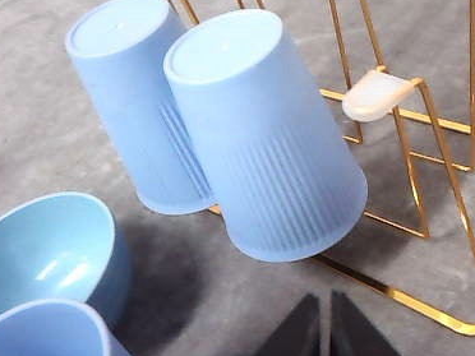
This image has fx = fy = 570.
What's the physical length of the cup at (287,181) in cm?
about 12.6 centimetres
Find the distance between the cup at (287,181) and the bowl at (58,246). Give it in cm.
about 19.5 centimetres
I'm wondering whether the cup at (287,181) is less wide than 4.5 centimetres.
nope
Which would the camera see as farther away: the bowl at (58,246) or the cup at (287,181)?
the bowl
